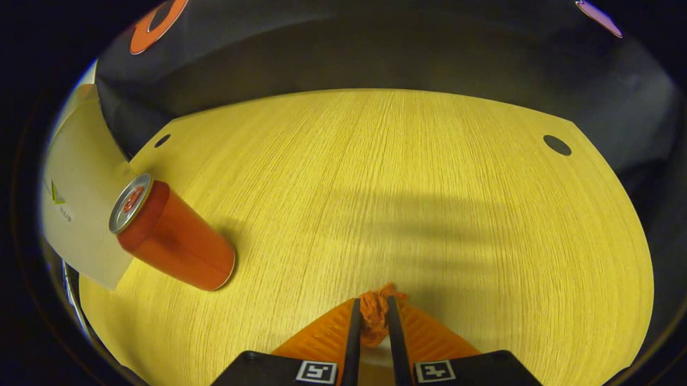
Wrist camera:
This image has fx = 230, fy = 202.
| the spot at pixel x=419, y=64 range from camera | 31.0cm |
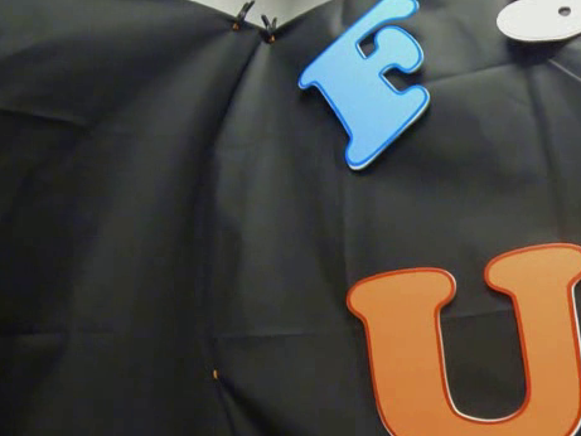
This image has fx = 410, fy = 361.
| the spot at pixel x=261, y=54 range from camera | 81.6cm |
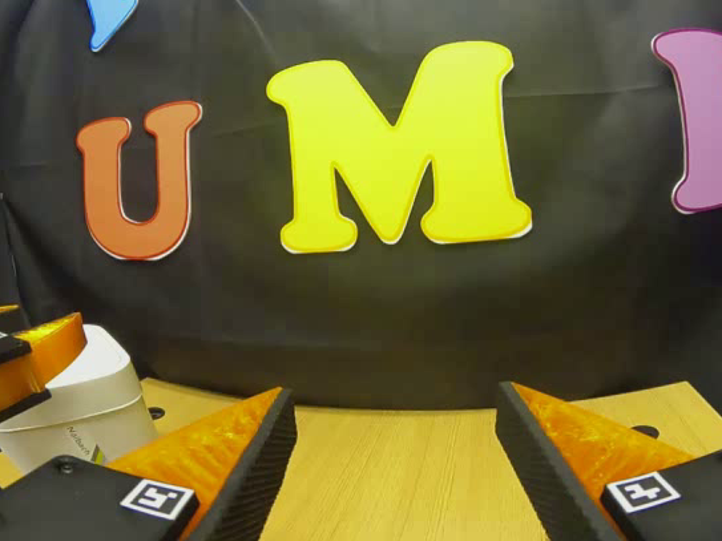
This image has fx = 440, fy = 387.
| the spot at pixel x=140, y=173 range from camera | 69.6cm |
